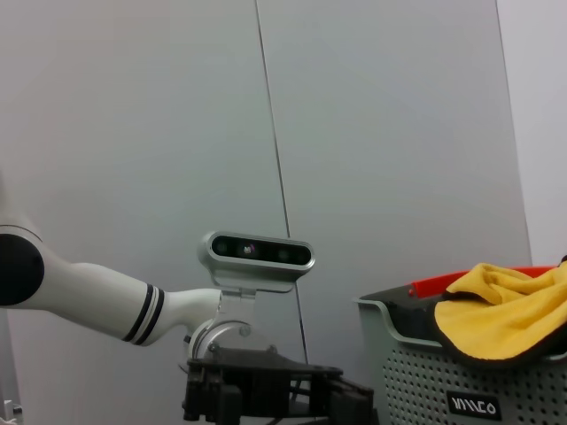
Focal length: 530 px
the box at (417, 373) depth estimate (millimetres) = 545
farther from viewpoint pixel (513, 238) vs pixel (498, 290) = pixel (513, 238)
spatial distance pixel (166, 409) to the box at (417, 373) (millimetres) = 369
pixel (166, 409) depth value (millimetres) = 738
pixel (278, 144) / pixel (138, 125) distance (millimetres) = 199
